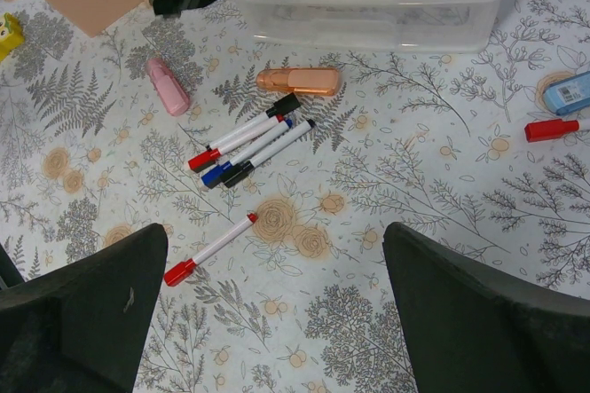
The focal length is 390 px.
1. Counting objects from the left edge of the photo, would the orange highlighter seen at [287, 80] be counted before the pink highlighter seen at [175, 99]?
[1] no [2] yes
1
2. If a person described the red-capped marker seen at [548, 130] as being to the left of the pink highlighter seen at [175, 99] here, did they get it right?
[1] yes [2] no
2
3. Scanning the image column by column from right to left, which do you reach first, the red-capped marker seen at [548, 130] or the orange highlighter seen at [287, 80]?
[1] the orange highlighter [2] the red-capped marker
2
